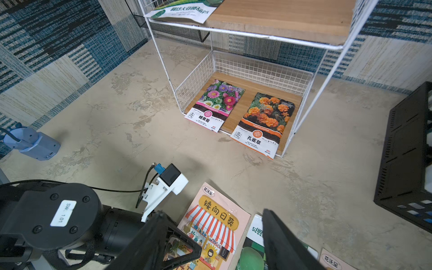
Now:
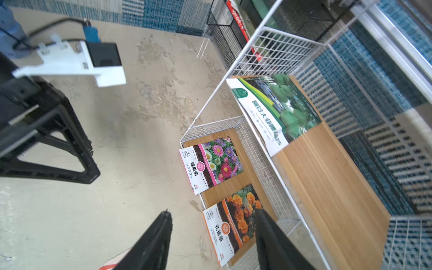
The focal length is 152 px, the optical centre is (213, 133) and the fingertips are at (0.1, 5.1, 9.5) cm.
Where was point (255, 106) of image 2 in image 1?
[175, 10]
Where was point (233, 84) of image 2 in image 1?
[150, 15]
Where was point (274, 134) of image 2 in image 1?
[198, 10]
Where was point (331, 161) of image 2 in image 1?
out of view
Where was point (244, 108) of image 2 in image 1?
[166, 16]
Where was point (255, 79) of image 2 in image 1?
[169, 0]
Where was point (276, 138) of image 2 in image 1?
[202, 11]
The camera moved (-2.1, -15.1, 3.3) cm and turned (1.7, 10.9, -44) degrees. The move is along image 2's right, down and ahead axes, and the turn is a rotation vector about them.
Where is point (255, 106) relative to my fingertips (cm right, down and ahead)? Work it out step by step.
Same point in image 1: (175, 10)
Lens distortion: small
Without the rotation = (175, 10) rotated by (-1.7, -10.9, 44) degrees = (243, 14)
Shift in y = 14 − 106 = -92 px
Pixels from centre = 14 − 133 = -119 px
Depth = (focal length × move down − pixels from centre × move ahead) ÷ shift = (152 × (-15.1) − (-119) × 3.3) ÷ (-92) = (-2295.2 − (-392.7)) ÷ (-92) = -1902.5 ÷ (-92) = 20.7 cm
Right of the camera ≈ 5.8 cm
Down from the camera ≈ -3.5 cm
Offset = (right, down, depth) − fingertips = (5.8, -3.5, 20.7) − (0.1, 5.1, 9.5) = (5.7, -8.6, 11.2) cm
Between the fingers? no
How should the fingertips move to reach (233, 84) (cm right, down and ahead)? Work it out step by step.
Same point in image 1: (150, 15)
Lens distortion: small
Without the rotation = (150, 15) rotated by (-1.7, -10.9, 44) degrees = (222, -3)
Shift in y = -3 − 84 = -87 px
Pixels from centre = -3 − 133 = -136 px
Depth = (focal length × move down − pixels from centre × move ahead) ÷ shift = (152 × (-15.1) − (-136) × 3.3) ÷ (-87) = (-2295.2 − (-448.8)) ÷ (-87) = -1846.4 ÷ (-87) = 21.2 cm
Right of the camera ≈ 2.8 cm
Down from the camera ≈ -6.4 cm
Offset = (right, down, depth) − fingertips = (2.8, -6.4, 21.2) − (0.1, 5.1, 9.5) = (2.7, -11.5, 11.7) cm
Between the fingers? no
